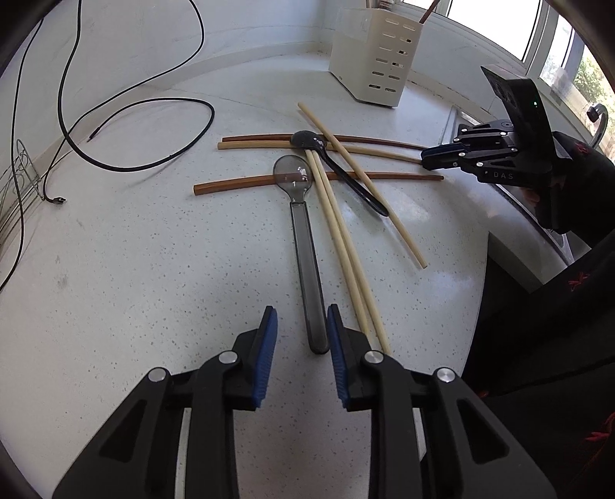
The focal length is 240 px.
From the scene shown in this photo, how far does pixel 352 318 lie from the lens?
13.6cm

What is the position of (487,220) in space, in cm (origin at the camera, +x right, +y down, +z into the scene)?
(20.5, -4.2, 20.4)

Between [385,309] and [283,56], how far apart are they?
0.683 m

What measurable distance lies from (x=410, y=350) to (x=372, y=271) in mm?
58

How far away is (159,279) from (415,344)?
0.557 feet

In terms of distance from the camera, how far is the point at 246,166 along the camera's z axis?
0.640 feet

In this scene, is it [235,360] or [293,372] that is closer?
[235,360]

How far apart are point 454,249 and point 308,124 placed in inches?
8.12

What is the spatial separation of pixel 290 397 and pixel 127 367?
9.9 cm

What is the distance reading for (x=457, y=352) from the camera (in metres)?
0.129

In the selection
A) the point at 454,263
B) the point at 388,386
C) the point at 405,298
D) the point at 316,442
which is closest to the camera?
the point at 388,386

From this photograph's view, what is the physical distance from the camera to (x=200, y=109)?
0.255 m

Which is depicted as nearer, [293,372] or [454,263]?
[293,372]

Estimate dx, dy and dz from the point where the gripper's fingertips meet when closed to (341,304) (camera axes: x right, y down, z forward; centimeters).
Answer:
(2.3, -0.7, 0.9)

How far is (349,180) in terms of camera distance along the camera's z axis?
0.185m

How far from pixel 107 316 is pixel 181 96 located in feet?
1.187

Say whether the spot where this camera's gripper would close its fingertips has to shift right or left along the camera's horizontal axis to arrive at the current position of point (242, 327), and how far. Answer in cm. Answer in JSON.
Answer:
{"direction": "left", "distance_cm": 3.5}

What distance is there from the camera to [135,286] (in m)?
0.128

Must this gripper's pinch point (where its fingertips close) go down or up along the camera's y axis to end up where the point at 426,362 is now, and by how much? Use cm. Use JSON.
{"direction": "down", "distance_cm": 3.1}

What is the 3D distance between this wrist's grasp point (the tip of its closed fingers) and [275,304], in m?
0.019

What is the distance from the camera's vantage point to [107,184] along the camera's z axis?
0.565 feet

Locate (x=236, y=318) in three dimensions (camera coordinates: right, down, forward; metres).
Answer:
(-0.038, 0.034, 0.128)

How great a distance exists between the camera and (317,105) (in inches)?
11.02

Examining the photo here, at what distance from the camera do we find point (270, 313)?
11.1 cm

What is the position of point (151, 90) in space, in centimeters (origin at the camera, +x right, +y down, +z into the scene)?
(-28.2, -31.1, 28.3)

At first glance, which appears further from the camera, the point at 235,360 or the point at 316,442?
the point at 316,442

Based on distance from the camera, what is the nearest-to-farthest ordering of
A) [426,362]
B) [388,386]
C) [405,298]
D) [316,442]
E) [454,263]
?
[388,386], [316,442], [426,362], [405,298], [454,263]
